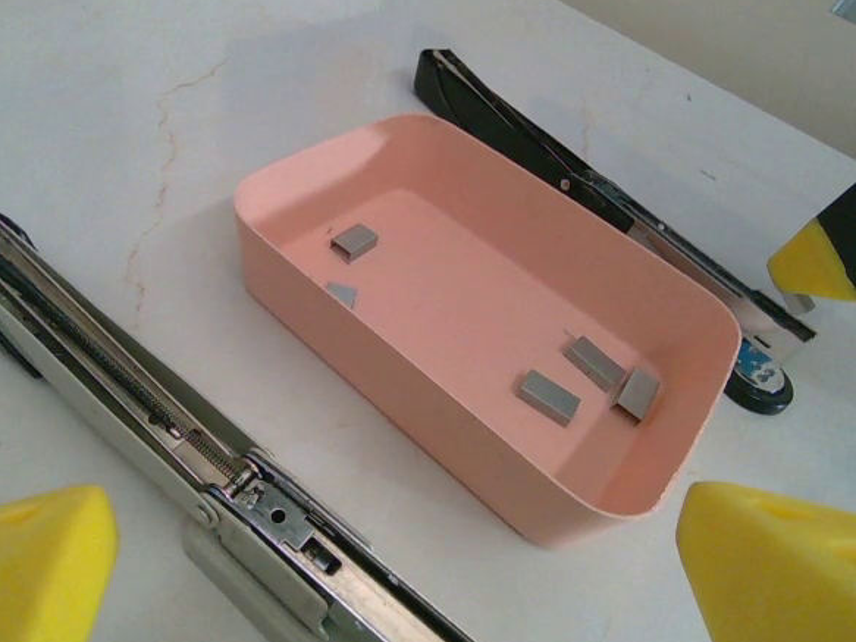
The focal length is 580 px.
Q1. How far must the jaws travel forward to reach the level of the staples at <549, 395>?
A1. 122mm

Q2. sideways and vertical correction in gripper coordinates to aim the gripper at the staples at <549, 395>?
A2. 63mm to the right / 63mm down

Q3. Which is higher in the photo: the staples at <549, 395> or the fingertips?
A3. the staples at <549, 395>

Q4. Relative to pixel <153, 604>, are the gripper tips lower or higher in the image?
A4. higher

